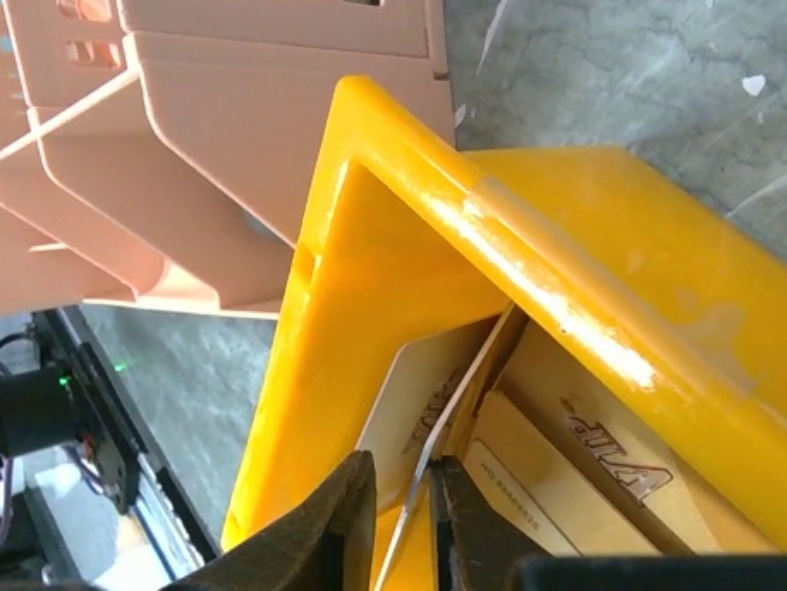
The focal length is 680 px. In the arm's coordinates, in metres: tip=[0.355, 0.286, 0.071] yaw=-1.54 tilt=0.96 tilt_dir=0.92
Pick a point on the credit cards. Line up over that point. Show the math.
Credit cards: at (545, 447)
Where the gripper would land: (542, 408)
Offset right in the picture ≈ 0.003 m
Offset up in the picture ≈ -0.010 m
Picture right, in the arm's axes = (cos(yaw), sin(yaw)) = (cos(-1.54), sin(-1.54)) = (0.031, -1.000)
Picture up, in the arm's axes = (-sin(yaw), cos(yaw)) = (1.000, 0.031)
Move = offset right · picture right + offset up · picture up = 0.003 · (0.031, -1.000) + (-0.010) · (1.000, 0.031) = (-0.010, -0.003) m
Goal = tip + move = (0.355, 0.286) + (-0.010, -0.003) = (0.345, 0.283) m
Length of the move = √((-0.010)² + (-0.003)²) = 0.010 m
Lined up already (within 0.02 m)? 0.010 < 0.02, so yes
